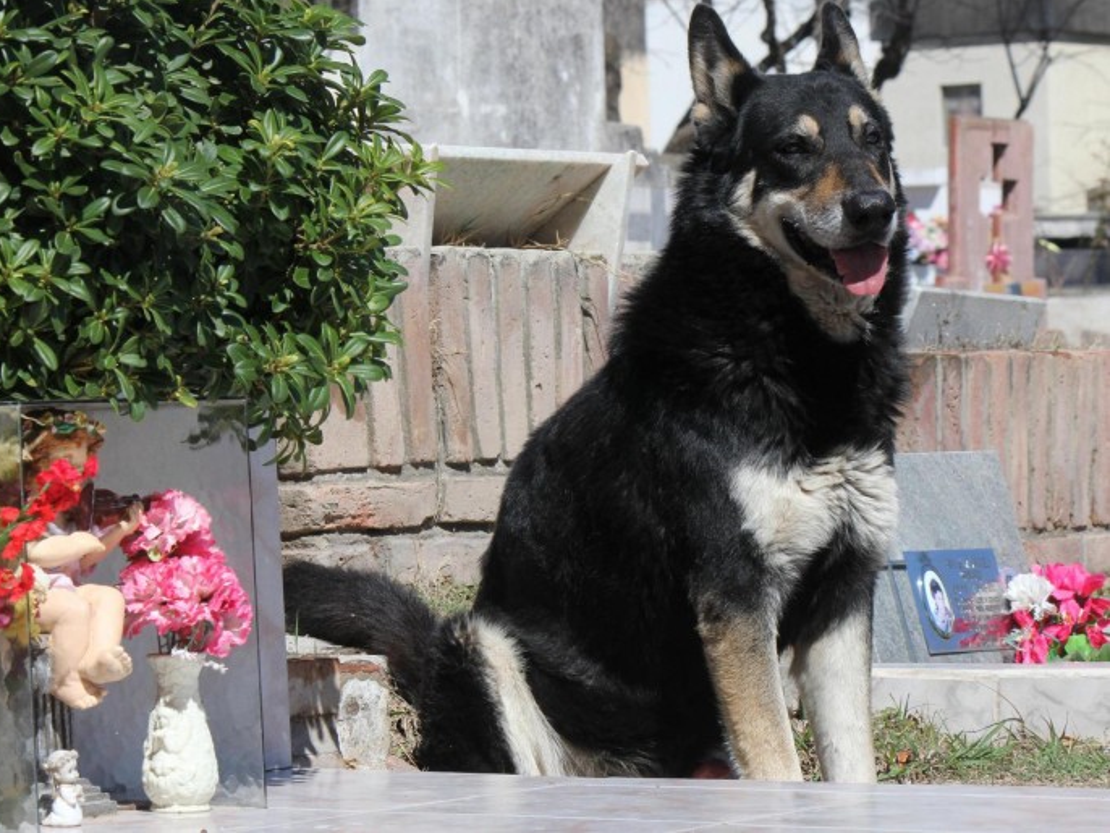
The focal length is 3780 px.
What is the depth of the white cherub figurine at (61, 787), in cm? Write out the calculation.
Endpoints: (62, 749), (62, 827)
True span ≈ 17.0 cm
Span in the image = 827 - 749 = 78 px
Depth = focal length × true span / span in the image = 3780 × 17.0 / 78 = 823.8 cm
